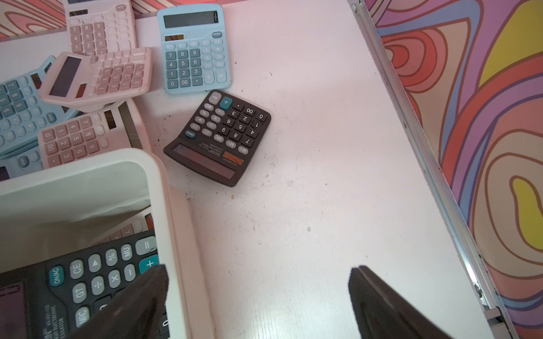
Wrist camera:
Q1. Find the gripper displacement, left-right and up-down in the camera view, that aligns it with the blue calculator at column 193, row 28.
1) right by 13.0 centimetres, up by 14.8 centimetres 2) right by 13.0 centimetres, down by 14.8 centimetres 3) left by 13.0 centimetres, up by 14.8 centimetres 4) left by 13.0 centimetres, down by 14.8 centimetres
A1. 3)

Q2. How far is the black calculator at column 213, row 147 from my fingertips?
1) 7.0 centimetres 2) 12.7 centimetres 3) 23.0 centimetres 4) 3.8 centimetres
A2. 3)

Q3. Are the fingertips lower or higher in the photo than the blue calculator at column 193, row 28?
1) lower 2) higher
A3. 1)

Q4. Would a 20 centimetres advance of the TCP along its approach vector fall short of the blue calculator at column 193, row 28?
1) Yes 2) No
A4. 1)

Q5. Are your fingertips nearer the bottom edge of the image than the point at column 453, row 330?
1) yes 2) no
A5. 2)

